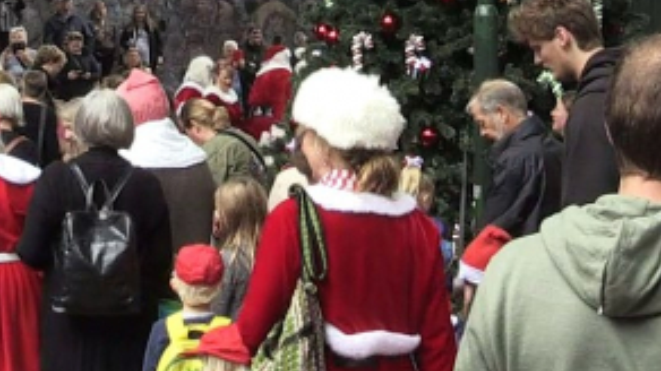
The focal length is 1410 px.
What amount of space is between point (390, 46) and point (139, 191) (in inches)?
129

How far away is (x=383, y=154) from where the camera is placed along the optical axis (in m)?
4.55

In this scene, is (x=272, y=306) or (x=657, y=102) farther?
(x=272, y=306)

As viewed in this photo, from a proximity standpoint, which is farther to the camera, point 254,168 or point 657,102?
point 254,168

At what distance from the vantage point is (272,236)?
14.4ft

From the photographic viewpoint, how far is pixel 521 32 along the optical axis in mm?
5107

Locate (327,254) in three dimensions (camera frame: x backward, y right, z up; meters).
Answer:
(-4.39, -0.01, -0.21)

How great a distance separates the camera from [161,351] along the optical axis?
5.67 meters

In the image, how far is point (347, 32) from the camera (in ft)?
29.9

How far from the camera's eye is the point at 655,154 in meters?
2.42

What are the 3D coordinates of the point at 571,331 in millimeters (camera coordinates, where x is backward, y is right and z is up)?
(-2401, 408, -247)

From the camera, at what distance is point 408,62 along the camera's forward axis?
8.84 meters

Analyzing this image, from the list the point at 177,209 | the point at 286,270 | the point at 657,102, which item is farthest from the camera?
the point at 177,209

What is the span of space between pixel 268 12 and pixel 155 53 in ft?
8.31

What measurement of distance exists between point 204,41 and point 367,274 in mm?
20439

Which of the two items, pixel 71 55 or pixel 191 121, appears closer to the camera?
pixel 191 121

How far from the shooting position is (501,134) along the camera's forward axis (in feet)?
20.0

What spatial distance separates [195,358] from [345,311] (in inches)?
51.9

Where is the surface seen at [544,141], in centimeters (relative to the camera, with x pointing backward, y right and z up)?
(-607, 92, 19)

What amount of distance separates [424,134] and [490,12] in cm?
213

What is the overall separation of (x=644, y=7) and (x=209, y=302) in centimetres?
1672

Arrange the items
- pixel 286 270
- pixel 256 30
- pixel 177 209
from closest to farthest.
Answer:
1. pixel 286 270
2. pixel 177 209
3. pixel 256 30

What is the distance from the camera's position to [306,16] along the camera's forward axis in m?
9.84
